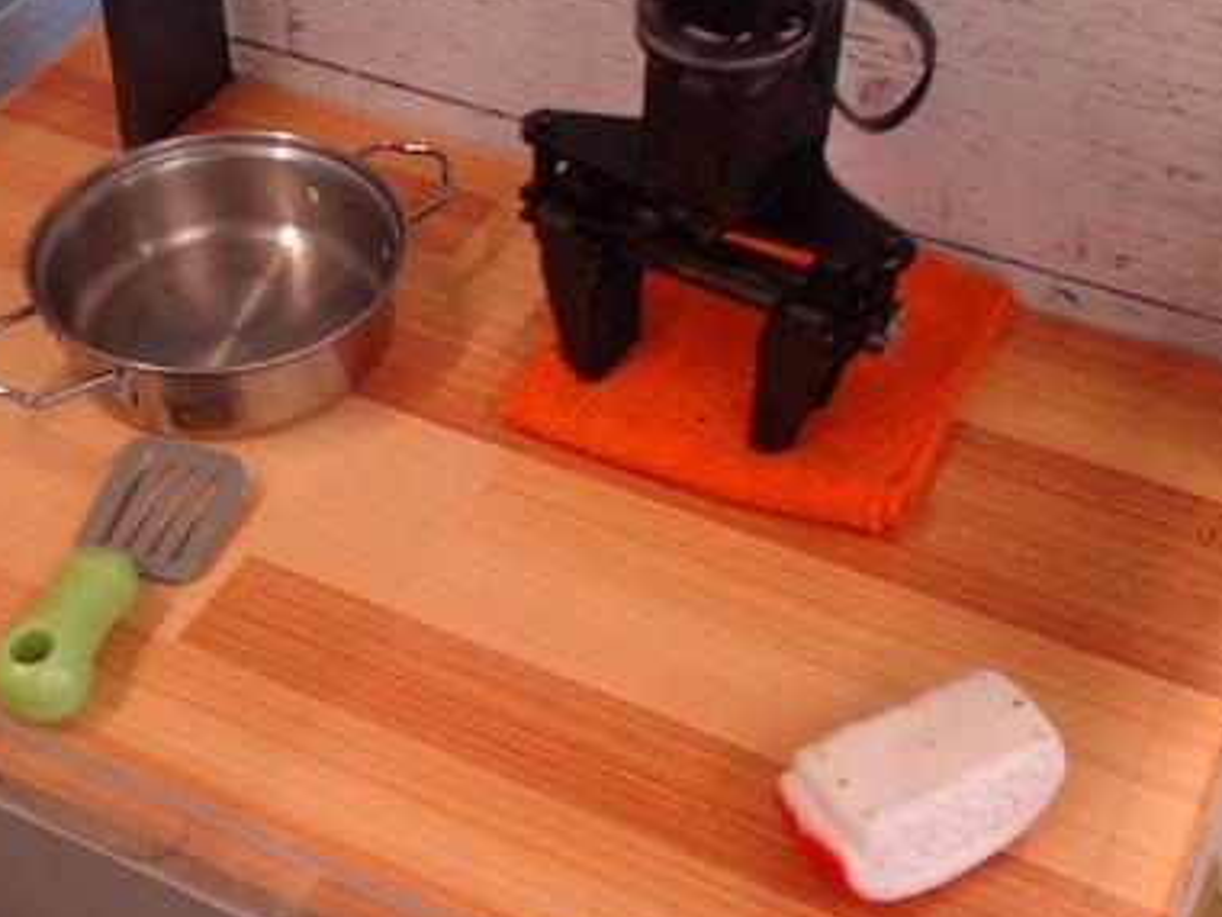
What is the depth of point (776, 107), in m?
0.442
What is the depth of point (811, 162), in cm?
47.1
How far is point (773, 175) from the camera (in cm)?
45.6
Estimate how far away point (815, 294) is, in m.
0.455
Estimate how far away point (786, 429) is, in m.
0.476
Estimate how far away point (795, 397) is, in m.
0.467
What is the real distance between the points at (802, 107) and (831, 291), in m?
0.043
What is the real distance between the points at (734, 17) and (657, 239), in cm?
7.1
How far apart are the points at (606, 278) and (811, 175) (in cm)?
6.2
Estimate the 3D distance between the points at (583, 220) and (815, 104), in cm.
6.2
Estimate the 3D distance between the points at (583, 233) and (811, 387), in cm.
6.8
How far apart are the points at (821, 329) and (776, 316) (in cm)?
1.1
